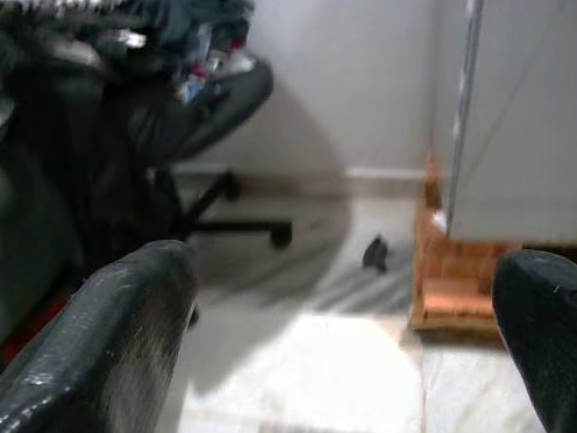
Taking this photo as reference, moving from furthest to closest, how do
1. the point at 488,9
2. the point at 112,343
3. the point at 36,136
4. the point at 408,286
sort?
the point at 408,286
the point at 36,136
the point at 488,9
the point at 112,343

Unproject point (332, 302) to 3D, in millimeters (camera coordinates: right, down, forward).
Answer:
(107, 208, 1136)

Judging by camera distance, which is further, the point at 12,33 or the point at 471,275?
the point at 471,275

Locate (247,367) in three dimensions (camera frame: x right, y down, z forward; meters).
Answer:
(-0.088, 0.326, 1.014)

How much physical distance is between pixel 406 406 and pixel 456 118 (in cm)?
54.8

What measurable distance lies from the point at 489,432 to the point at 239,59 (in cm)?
93.4

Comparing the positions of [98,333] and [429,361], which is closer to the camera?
[98,333]

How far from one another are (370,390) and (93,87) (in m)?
0.757

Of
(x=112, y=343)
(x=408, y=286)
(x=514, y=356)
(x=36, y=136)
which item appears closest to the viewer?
(x=112, y=343)

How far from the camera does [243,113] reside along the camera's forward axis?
104.8cm

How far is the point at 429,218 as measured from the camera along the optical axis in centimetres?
103.8

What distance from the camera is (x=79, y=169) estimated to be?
87.6cm

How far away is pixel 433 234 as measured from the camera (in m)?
1.004

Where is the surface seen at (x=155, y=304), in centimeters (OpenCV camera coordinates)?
(-2.1, 1.4, 7.7)

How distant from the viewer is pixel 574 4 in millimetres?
659

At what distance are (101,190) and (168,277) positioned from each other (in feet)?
2.855

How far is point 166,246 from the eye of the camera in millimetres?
94

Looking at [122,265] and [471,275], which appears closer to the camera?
[122,265]

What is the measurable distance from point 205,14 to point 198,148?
322 millimetres

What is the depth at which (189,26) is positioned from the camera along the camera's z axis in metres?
1.020

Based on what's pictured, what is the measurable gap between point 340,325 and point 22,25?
2.703ft

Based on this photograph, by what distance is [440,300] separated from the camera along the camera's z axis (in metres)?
0.999

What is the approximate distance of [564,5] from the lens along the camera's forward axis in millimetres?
662
